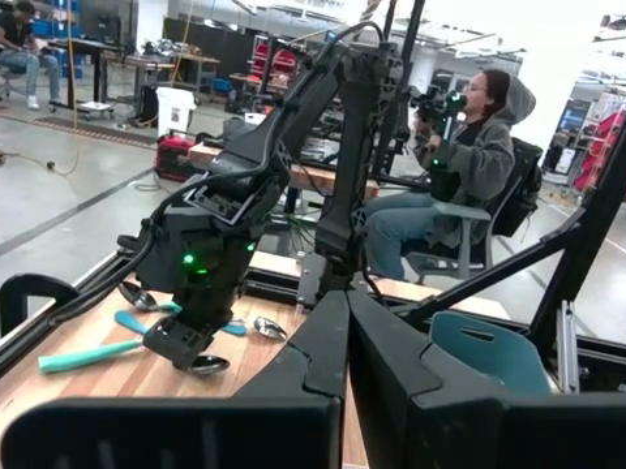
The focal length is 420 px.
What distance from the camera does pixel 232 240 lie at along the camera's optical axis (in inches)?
17.52

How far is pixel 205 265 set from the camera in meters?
0.428

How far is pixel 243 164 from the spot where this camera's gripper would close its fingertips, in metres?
0.360

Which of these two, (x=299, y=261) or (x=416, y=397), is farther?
(x=299, y=261)

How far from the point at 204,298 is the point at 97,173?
3771 mm

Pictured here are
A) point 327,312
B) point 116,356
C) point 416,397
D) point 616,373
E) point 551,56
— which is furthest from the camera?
point 551,56

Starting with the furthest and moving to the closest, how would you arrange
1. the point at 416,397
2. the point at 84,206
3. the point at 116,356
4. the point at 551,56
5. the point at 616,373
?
the point at 551,56 → the point at 84,206 → the point at 616,373 → the point at 116,356 → the point at 416,397

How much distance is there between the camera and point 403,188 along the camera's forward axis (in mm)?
1868

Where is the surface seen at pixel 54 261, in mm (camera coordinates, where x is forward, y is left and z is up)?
(2323, 1443, -149)

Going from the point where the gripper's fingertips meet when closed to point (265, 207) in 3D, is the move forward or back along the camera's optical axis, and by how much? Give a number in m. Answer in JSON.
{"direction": "forward", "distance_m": 0.337}

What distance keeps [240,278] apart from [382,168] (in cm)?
147.2

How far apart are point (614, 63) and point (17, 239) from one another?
5.950m

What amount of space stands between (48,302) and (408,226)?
4.589 ft

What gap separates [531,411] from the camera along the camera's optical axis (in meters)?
0.035

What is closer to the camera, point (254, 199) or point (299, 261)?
point (254, 199)

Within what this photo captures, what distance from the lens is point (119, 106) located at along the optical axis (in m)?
5.138

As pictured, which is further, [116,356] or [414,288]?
[414,288]

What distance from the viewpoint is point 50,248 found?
244.6 centimetres

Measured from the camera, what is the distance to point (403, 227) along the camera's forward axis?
5.706 ft

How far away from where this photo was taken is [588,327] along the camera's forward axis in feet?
8.796

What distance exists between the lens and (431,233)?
1.751 m

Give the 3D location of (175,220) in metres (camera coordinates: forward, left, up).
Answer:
(0.397, 0.130, 0.013)

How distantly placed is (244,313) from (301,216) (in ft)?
8.153

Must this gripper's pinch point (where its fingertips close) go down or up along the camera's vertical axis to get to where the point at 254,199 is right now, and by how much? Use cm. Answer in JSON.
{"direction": "up", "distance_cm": 5.5}

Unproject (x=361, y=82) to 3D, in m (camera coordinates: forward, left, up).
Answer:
(0.553, -0.064, 0.198)

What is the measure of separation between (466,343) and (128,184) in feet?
11.817

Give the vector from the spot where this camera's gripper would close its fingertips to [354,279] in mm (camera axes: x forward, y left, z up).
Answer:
(670, -66, -63)
